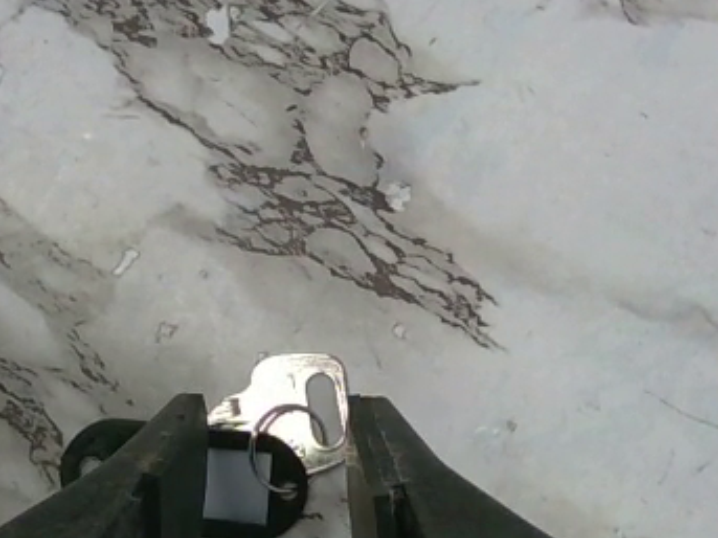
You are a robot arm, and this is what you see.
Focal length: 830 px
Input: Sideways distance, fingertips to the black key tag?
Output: Left 6 millimetres.
